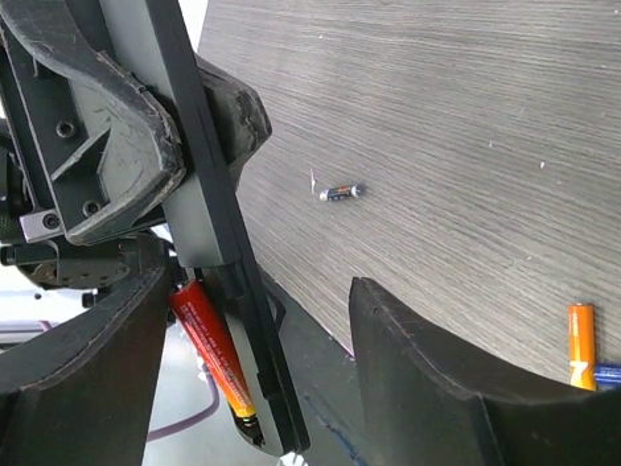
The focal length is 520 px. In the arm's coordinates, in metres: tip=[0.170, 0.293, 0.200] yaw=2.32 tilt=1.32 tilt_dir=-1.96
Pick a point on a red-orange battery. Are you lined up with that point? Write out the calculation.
Red-orange battery: pixel (190, 304)
Where the gripper would land if lowered straight down: (257, 283)
Gap right in the picture ≈ -0.008 m
Gap up in the picture ≈ -0.006 m
Picture right, in the arm's axes = (cos(yaw), sin(yaw)) = (cos(2.32), sin(2.32)) = (-0.681, 0.732)
Picture up, in the arm's axes = (-sin(yaw), cos(yaw)) = (-0.732, -0.681)
Move = gap right * picture right + gap up * picture up = -0.008 * (-0.681, 0.732) + (-0.006) * (-0.732, -0.681) = (0.010, -0.002) m
New position = tip + move = (0.170, 0.293) + (0.010, -0.002) = (0.180, 0.291) m
Distance to move = sqrt(0.010^2 + (-0.002)^2) = 0.010 m
Lined up (within 0.02 m)? 0.010 < 0.02, so yes
